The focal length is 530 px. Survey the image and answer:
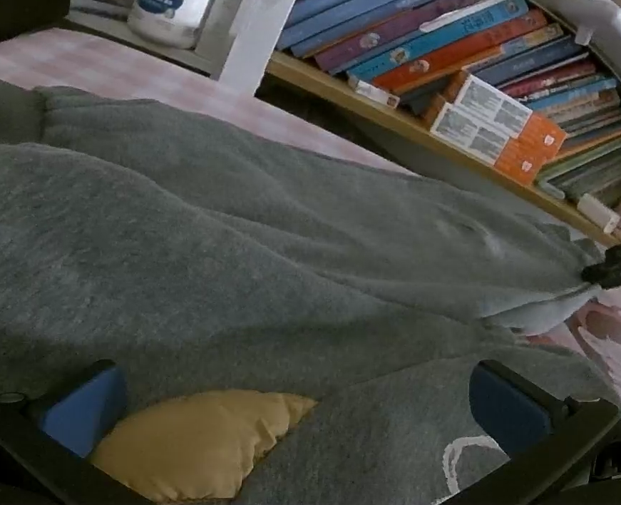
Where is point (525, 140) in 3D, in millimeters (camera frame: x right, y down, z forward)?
(246, -126, 564)

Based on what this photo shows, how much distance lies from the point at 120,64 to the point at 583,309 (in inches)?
18.54

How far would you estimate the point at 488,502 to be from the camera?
64 mm

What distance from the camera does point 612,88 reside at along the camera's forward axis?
1.968ft

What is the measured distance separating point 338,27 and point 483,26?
0.17 meters

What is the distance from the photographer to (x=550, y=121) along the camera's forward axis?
0.55 m

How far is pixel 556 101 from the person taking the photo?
59.3cm

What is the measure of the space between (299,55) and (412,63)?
130 millimetres

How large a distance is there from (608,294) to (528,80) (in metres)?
0.27

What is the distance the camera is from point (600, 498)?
0.06 metres

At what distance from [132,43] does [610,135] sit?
0.60 metres

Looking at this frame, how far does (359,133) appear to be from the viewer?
605 millimetres

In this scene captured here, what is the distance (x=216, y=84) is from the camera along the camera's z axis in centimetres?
49.1

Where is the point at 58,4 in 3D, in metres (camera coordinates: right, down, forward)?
(-0.260, -0.255, 0.463)

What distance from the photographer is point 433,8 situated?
0.55 meters

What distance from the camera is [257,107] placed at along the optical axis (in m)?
0.49

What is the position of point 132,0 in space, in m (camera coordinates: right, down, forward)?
(-0.201, -0.286, 0.534)
